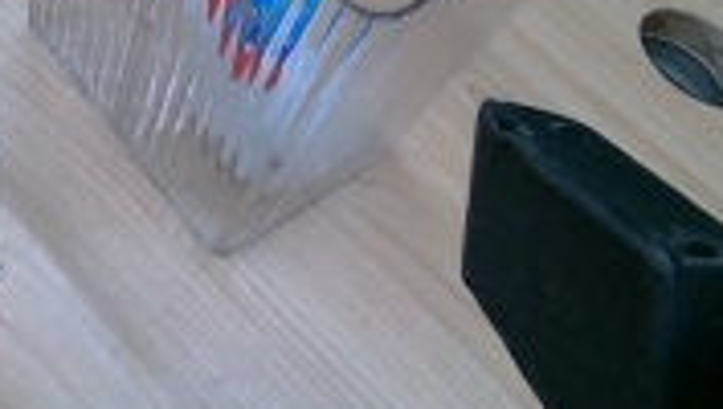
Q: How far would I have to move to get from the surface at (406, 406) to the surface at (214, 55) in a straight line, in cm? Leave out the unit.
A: 10.7
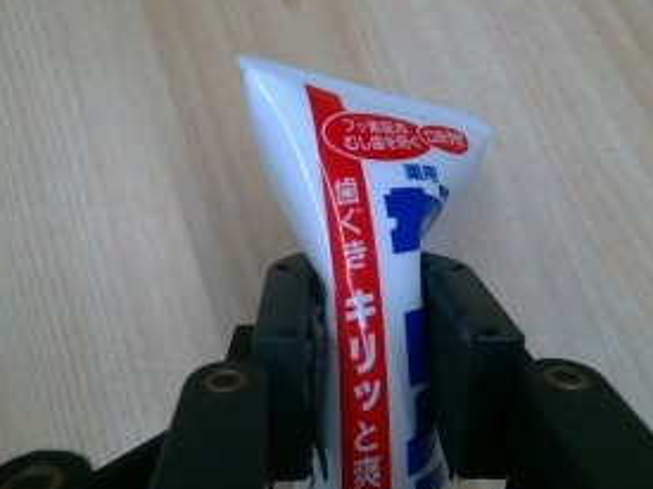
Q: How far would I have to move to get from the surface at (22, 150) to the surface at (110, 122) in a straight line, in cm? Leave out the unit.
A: 2.5
